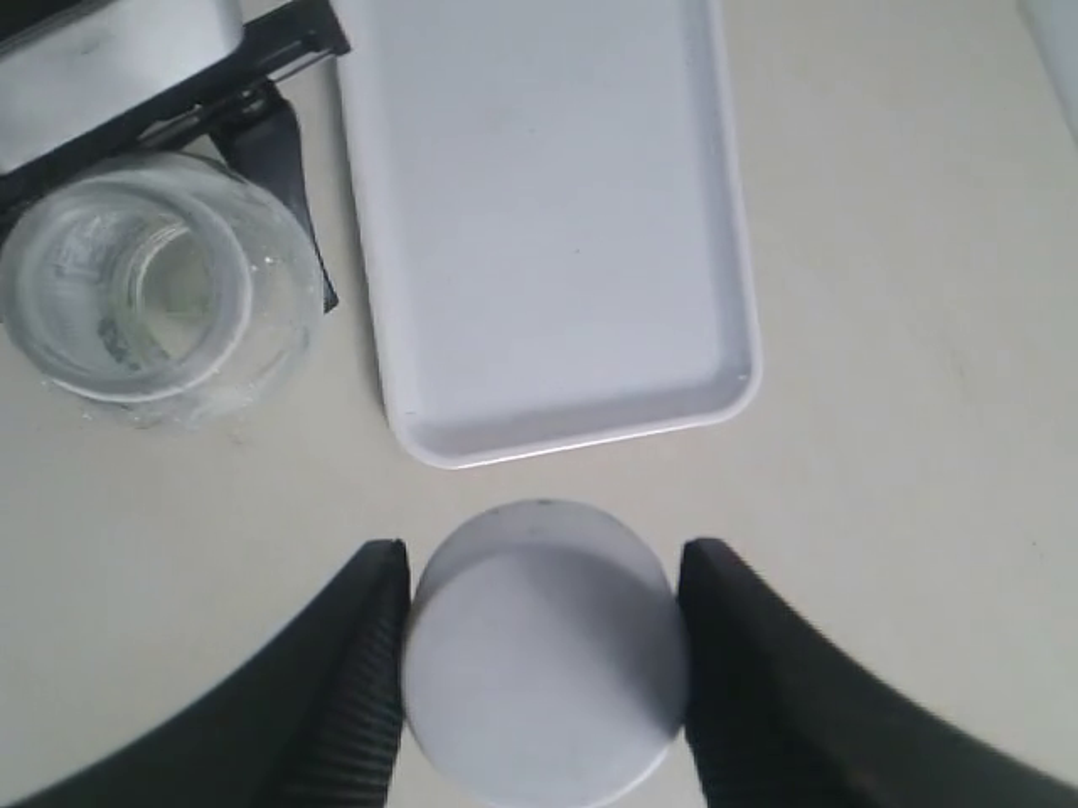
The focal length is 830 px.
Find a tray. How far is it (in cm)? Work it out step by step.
Location: (544, 152)
Edge pixels: (362, 238), (740, 194)
Size in the image = √((740 - 362)² + (238 - 194)²) = 381 px
Physical size ≈ 19.5 cm
Distance = focal length · physical size / size in the image = 830 · 19.5 / 381 = 42.5 cm
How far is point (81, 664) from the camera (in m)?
0.35
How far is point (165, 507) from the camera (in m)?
0.36
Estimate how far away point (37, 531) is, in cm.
34.5
